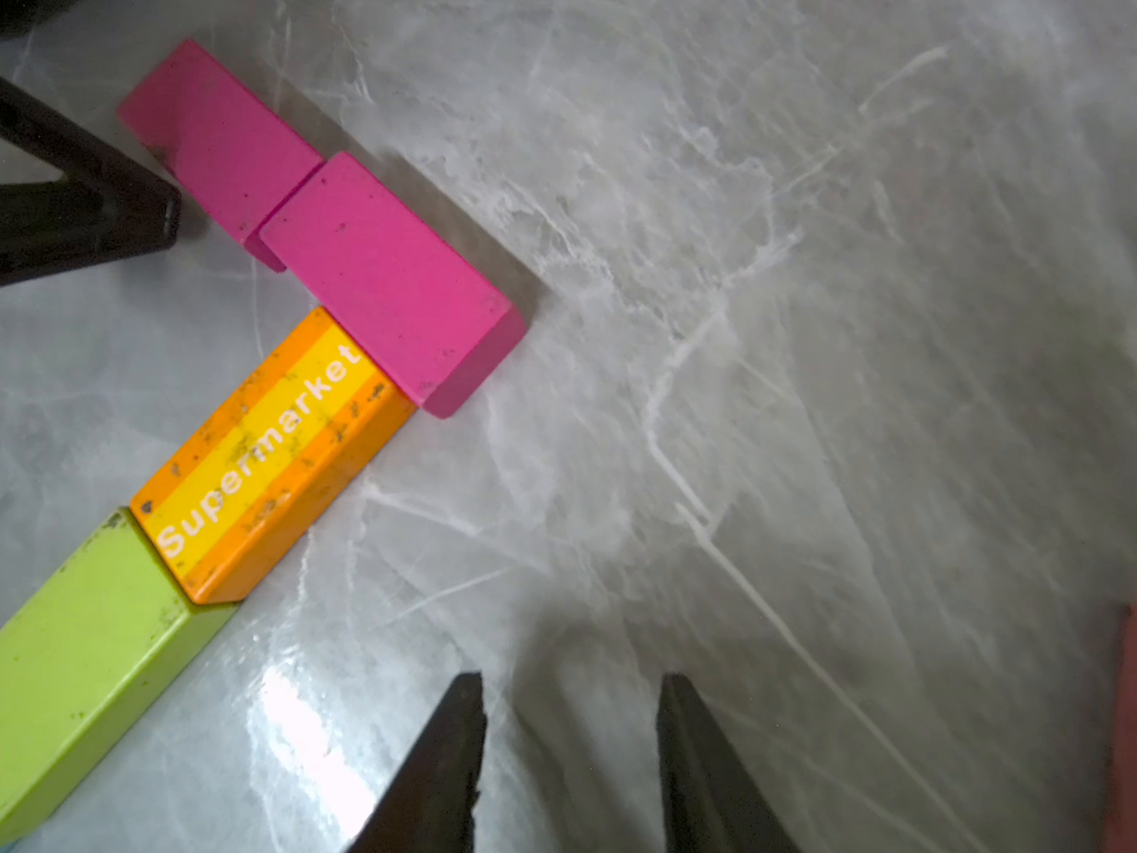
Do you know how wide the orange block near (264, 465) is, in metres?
0.031 metres

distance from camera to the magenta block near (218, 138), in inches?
5.1 inches

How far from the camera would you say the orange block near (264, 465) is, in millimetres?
110 millimetres

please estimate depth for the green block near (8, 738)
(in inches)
4.1 inches

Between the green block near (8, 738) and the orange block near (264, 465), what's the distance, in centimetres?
6.9 centimetres

